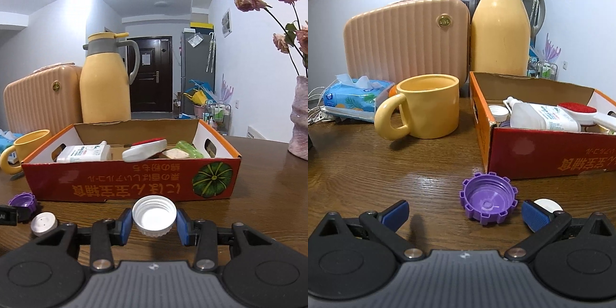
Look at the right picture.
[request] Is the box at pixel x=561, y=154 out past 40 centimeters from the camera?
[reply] no
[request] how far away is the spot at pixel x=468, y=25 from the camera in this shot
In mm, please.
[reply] The camera is 305 millimeters from the spot at pixel x=468, y=25.
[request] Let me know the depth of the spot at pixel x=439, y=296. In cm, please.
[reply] It's roughly 3.8 centimeters from the lens.
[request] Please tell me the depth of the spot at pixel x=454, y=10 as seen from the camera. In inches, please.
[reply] Maybe 10.6 inches.
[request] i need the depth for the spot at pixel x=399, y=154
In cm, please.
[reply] 23.9 centimeters.
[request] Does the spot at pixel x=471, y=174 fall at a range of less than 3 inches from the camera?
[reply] no
